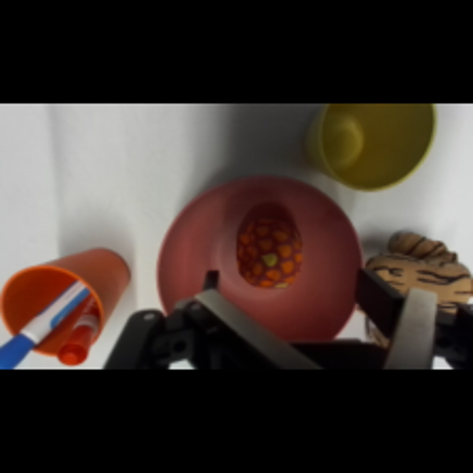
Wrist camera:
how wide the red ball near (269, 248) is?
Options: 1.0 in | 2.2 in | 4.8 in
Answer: 2.2 in
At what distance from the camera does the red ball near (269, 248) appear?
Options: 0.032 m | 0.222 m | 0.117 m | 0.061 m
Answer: 0.222 m
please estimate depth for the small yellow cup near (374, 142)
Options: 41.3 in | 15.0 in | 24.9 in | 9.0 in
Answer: 9.0 in
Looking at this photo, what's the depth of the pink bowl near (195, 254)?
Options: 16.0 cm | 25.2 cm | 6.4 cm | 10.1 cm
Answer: 25.2 cm
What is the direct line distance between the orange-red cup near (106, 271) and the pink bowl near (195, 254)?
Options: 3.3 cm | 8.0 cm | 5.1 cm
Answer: 8.0 cm
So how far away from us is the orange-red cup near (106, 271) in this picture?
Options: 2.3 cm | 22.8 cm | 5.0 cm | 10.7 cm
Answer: 22.8 cm
